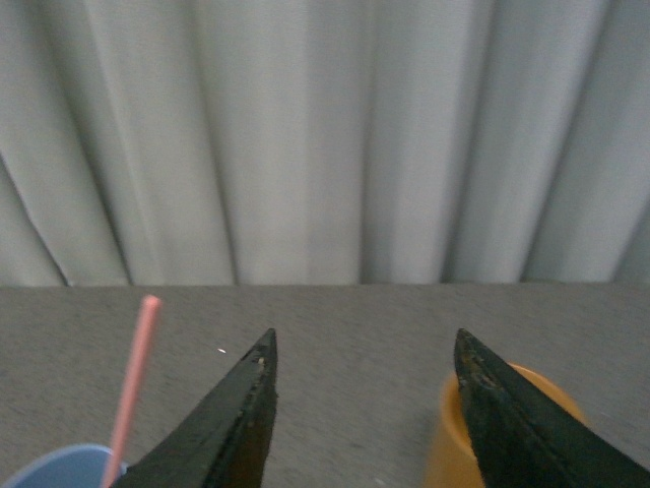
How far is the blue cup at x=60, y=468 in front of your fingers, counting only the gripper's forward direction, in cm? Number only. 6.6
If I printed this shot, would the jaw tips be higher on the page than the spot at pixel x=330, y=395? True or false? true
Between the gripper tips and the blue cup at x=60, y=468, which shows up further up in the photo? the gripper tips
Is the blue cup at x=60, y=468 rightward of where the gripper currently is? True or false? false
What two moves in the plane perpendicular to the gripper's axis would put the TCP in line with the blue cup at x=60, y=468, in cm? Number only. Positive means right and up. -16.8, -16.5
